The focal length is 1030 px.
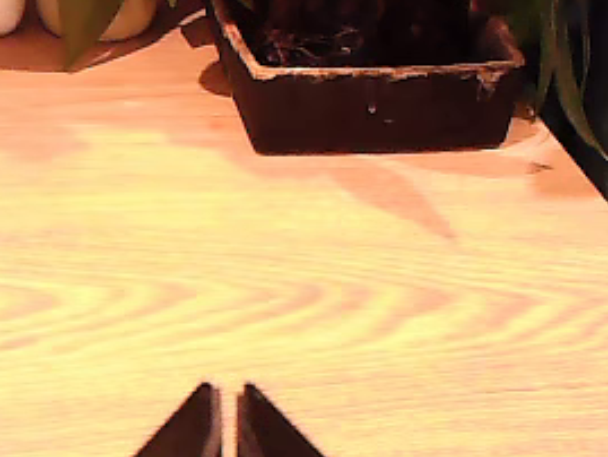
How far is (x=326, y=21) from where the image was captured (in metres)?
0.503

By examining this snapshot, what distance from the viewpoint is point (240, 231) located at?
0.400 metres

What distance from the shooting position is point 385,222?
0.416 metres

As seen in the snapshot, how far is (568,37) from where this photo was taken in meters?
0.508

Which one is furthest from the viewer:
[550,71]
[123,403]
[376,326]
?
[550,71]

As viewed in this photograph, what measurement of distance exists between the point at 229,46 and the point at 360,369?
18.1 centimetres

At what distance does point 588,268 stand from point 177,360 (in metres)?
0.166

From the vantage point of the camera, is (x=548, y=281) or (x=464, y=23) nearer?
(x=548, y=281)

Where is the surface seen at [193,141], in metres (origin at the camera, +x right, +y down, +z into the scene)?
(-0.050, -0.039, 0.458)

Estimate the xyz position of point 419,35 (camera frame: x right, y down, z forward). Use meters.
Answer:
(0.058, -0.097, 0.521)

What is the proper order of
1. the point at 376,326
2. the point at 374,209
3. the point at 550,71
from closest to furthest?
the point at 376,326, the point at 374,209, the point at 550,71

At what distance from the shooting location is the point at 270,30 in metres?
0.491

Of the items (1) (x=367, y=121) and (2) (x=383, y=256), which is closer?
(2) (x=383, y=256)

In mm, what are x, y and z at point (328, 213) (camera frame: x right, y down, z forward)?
(10, -6, 417)

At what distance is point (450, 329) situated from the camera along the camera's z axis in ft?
1.190

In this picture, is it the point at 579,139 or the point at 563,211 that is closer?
the point at 563,211

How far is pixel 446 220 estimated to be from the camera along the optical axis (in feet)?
1.385

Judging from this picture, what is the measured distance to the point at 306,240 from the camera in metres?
0.400

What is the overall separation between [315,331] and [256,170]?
0.356 ft

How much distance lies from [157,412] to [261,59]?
21.6 centimetres

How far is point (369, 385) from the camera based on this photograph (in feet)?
1.096

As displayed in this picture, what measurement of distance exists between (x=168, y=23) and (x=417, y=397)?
1.012ft

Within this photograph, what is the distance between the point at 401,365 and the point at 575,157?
0.790ft
